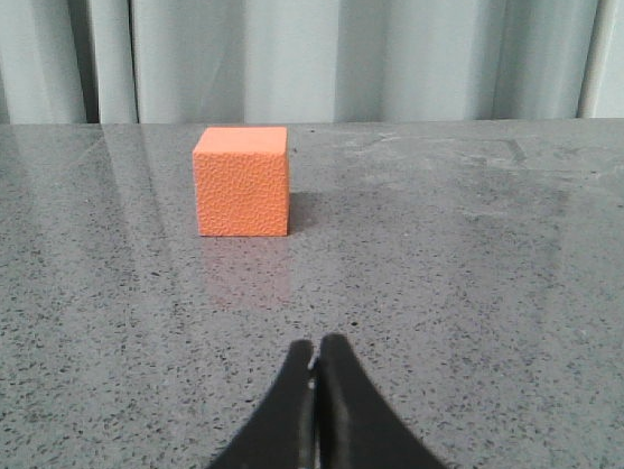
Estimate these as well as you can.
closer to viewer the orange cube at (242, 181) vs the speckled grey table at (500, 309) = The speckled grey table
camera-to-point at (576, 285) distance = 31.6 cm
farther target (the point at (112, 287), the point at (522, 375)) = The point at (112, 287)
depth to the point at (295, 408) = 8.5 cm
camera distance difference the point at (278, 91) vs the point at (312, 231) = 27.3 cm
